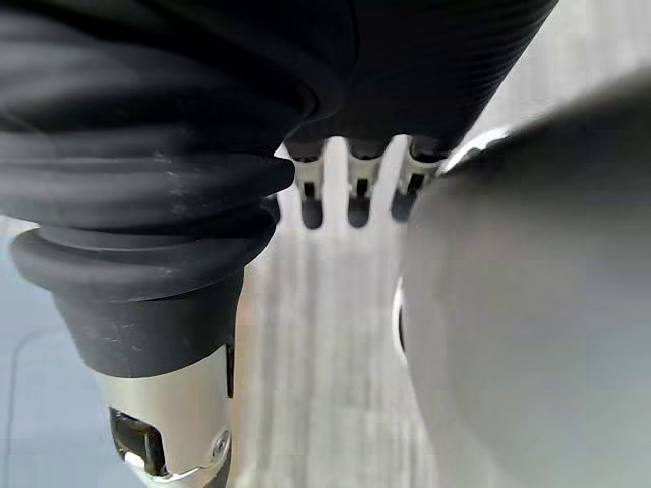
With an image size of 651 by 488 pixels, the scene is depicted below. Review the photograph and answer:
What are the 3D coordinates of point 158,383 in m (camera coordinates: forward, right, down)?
(0.071, -0.037, 0.030)

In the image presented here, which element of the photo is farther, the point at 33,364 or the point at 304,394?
the point at 304,394

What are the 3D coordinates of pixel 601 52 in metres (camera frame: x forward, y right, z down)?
(0.523, 0.496, -0.360)

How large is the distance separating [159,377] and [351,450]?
70.6cm

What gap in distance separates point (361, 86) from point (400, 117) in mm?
18

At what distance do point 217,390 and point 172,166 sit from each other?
0.199 ft

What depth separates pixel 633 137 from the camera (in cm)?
13.3

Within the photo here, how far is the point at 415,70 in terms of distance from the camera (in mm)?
68

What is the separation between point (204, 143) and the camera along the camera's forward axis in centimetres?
5.4

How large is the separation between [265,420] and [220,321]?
775mm

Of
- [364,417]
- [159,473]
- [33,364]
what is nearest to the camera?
[159,473]

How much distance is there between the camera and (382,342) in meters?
0.638

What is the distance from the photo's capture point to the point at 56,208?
51 millimetres

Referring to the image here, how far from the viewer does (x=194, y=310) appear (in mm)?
69

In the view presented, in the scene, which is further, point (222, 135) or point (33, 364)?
point (33, 364)

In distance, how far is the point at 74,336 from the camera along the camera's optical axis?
0.223 feet

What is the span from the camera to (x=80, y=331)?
65 millimetres

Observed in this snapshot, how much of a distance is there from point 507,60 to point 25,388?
616 millimetres

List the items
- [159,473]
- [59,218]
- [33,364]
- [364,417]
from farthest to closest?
[364,417], [33,364], [159,473], [59,218]

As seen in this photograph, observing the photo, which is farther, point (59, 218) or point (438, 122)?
point (438, 122)

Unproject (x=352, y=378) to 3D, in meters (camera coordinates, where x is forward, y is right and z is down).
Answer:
(0.660, 0.073, 0.262)

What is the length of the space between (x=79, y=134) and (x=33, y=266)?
2.7 centimetres

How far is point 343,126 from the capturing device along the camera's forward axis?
93 millimetres
